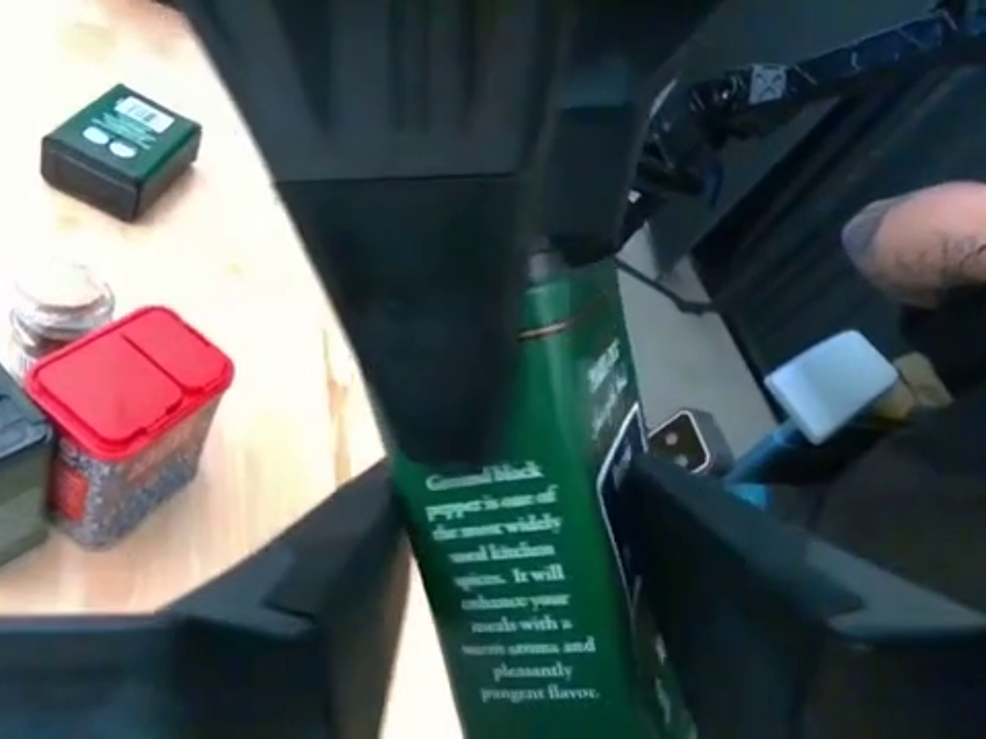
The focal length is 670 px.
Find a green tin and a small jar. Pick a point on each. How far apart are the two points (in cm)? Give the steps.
Green tin: pixel (561, 674), depth ≈ 8.5 cm
Small jar: pixel (64, 306), depth ≈ 27.4 cm
Gap in the image plane ≈ 18.8 cm
Depth gap = 27.4 - 8.5 = 18.9 cm
Total distance = √(gap in the image plane² + depth gap²) = √(18.8² + 18.9²) = 26.7 cm
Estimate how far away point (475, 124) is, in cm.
6.4
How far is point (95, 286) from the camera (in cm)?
28.5
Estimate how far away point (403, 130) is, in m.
0.067
